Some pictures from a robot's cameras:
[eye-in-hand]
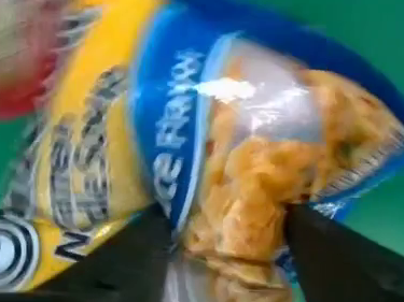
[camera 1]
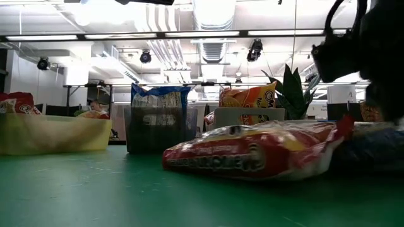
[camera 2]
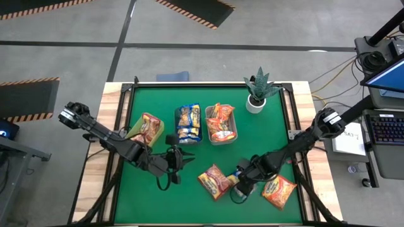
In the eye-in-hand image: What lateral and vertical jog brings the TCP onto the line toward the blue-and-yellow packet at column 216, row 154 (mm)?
7 millimetres left and 24 millimetres up.
